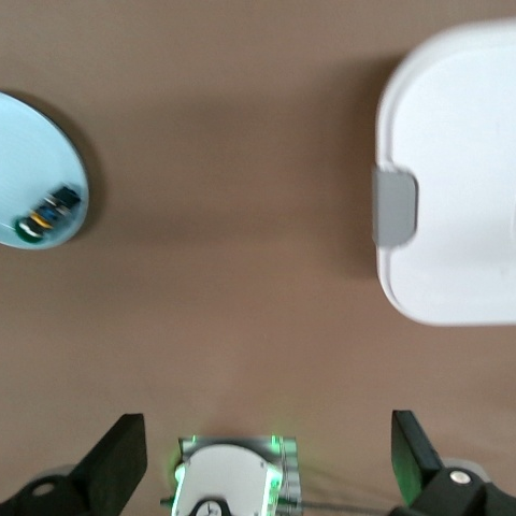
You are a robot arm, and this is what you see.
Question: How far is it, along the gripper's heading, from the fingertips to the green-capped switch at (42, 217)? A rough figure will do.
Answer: 0.31 meters

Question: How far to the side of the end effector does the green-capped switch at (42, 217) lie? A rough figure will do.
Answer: 0.28 meters left

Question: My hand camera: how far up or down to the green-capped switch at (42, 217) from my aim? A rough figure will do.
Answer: 0.09 meters up

